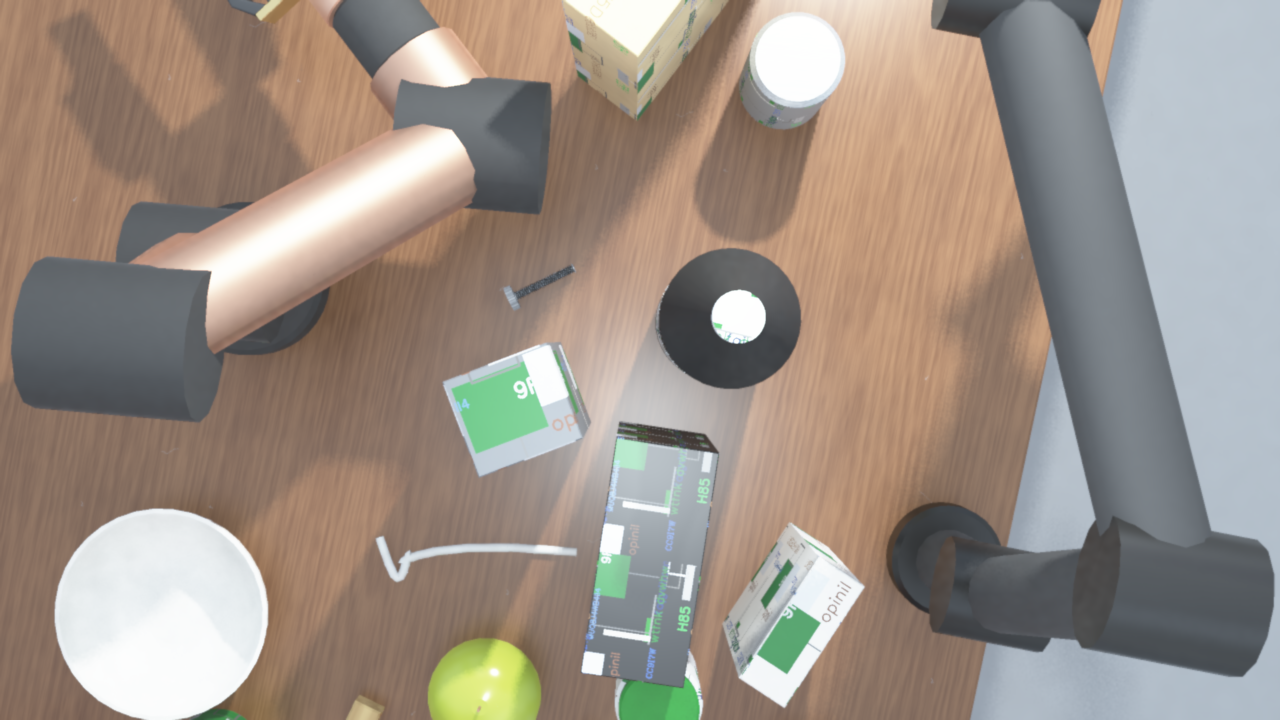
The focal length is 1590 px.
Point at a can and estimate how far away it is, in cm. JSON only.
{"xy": [791, 70], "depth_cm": 109.5}
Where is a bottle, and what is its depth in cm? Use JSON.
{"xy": [729, 318], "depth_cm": 90.8}
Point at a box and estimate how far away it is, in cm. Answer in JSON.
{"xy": [789, 613], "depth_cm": 102.4}
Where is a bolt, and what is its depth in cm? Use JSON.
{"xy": [535, 286], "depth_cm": 120.7}
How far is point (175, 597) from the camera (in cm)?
121.7
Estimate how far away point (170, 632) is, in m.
1.217
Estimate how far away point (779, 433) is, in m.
1.221
